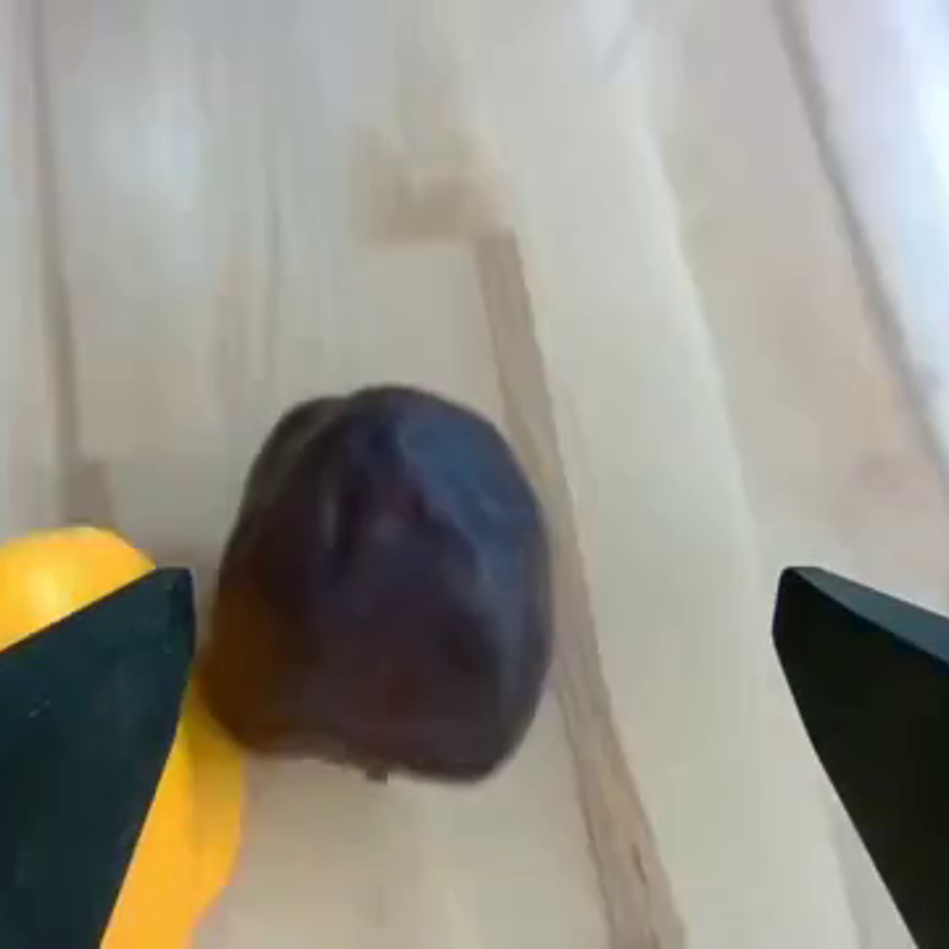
Horizontally, the dark maroon round fruit at (380, 641) falls on this side of the gripper in the photo: left
best vertical move in the frame to get away from the dark maroon round fruit at (380, 641): up
